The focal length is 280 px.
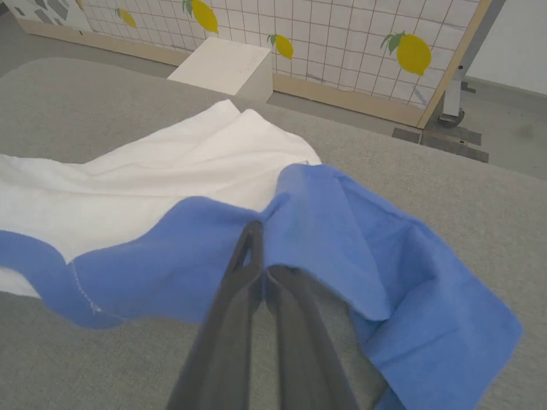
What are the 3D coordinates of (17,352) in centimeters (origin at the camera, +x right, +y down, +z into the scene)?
(-20.7, 12.1, 20.6)

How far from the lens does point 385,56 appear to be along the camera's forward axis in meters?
0.711

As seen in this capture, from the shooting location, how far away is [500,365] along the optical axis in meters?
0.182

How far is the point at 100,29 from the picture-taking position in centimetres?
104.6

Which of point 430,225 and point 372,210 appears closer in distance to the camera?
point 372,210

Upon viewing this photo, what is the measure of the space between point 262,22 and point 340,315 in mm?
815

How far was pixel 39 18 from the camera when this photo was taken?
3.718ft

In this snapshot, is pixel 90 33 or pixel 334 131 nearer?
pixel 334 131

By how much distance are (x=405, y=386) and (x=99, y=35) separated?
4.731ft

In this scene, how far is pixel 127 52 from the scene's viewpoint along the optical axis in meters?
1.090

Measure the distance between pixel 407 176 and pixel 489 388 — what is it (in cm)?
18.8

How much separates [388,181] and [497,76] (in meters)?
0.800

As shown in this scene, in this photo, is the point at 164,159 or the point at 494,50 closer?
the point at 164,159

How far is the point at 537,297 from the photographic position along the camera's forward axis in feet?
0.748

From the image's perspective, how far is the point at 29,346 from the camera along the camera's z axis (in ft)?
0.683

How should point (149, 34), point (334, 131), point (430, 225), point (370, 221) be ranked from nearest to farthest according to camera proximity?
point (370, 221)
point (430, 225)
point (334, 131)
point (149, 34)

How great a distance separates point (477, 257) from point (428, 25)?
600mm

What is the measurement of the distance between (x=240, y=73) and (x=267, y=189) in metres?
0.633

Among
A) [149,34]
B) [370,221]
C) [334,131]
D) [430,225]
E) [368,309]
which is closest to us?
[368,309]

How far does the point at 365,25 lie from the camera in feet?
2.215

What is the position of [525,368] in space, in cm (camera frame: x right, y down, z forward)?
(17.6, 11.4, 19.9)

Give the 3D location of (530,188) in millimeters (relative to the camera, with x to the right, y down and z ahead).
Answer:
(266, -17, 300)

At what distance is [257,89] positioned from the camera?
0.831 m
